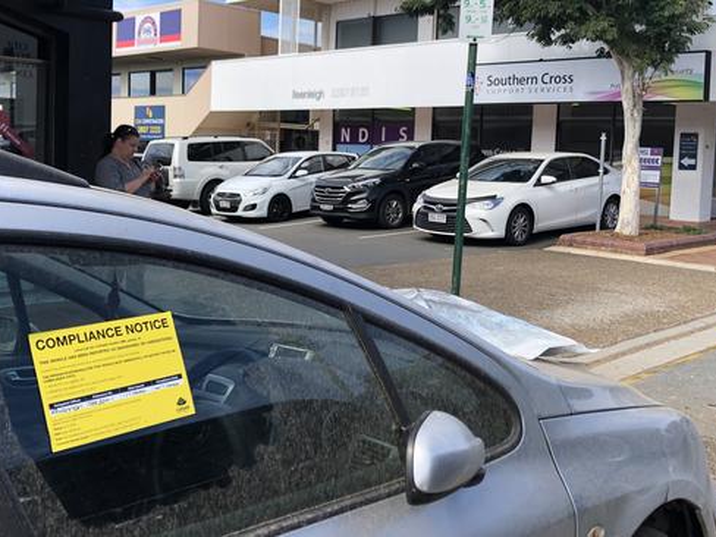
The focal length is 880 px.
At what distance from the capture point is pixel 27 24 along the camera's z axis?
7658 millimetres

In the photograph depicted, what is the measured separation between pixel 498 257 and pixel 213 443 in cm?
1237

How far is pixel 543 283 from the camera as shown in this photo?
11.4 metres

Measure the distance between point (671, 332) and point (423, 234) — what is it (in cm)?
837

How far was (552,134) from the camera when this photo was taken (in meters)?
22.0

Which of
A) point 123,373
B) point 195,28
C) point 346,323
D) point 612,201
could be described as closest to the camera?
point 123,373

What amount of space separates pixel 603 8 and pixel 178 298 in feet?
45.3

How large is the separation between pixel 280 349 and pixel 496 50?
20111mm

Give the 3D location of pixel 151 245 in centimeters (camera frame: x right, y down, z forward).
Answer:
(-38, -4, 161)

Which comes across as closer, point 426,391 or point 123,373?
point 123,373

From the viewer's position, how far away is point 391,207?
17.5m

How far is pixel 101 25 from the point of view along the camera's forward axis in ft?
26.0

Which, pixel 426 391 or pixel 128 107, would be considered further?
pixel 128 107

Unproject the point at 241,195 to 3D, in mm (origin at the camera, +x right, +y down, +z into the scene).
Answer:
(-2388, -1486, 18079)

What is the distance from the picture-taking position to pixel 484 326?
15.3ft

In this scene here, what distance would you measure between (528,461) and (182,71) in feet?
117

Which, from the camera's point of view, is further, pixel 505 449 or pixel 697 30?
pixel 697 30

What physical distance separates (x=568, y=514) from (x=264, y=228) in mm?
15681

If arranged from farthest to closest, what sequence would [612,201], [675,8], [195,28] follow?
[195,28], [612,201], [675,8]

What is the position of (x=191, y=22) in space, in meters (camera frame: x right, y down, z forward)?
(-6.11, -9.01, 32.36)

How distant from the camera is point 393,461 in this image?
75.6 inches

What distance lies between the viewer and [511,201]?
15075 millimetres

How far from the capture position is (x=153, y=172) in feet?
22.6
